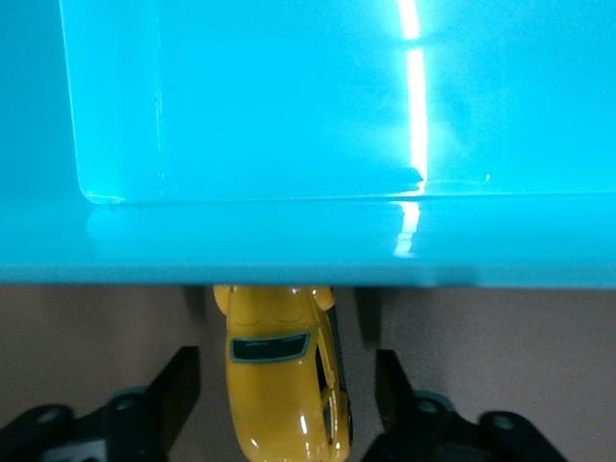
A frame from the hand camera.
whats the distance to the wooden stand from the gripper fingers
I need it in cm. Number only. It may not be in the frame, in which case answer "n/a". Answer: n/a
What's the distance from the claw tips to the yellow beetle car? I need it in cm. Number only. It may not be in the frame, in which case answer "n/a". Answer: 2.9
